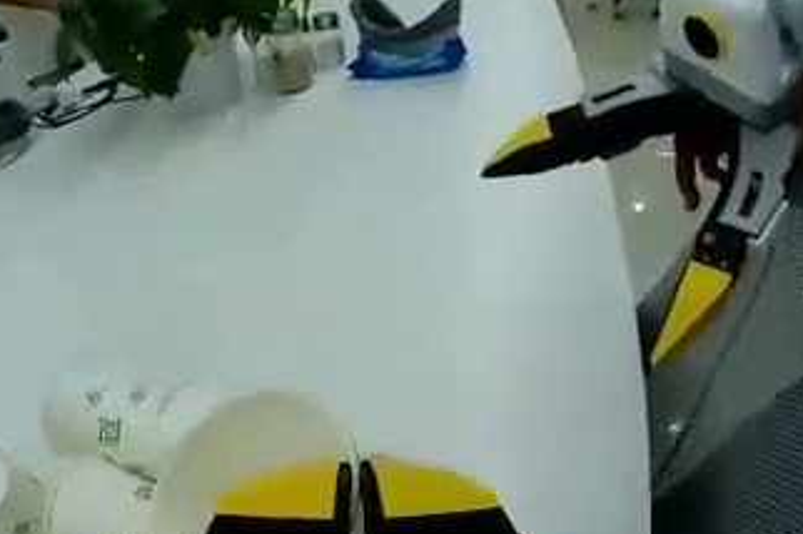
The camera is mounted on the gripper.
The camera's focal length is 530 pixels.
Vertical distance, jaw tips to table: 0.179 m
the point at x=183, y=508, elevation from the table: 0.160 m
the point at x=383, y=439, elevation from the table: 0.000 m
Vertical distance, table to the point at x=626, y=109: 0.161 m
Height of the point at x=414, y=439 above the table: 0.000 m
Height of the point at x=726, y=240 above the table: 0.146 m
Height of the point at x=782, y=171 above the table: 0.167 m
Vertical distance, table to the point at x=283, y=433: 0.167 m
